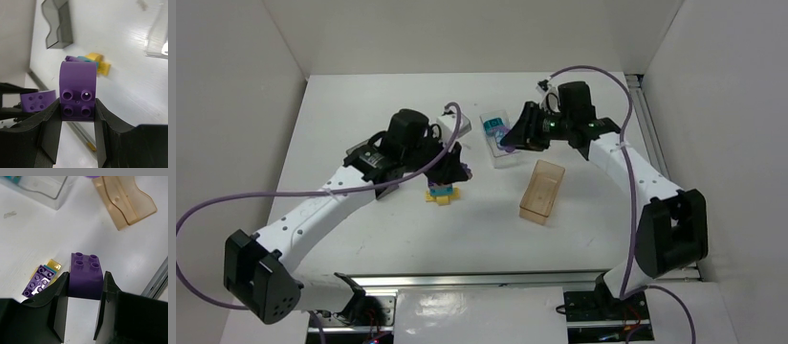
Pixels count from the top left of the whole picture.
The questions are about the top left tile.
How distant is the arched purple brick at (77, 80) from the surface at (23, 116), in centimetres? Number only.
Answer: 15.4
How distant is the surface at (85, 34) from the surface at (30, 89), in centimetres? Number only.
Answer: 25.5
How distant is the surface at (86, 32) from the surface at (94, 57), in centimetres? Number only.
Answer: 9.5
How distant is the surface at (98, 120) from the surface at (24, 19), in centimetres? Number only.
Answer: 72.7
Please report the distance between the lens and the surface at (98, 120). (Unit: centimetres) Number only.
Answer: 9.6
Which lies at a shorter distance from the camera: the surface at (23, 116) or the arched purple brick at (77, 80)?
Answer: arched purple brick at (77, 80)
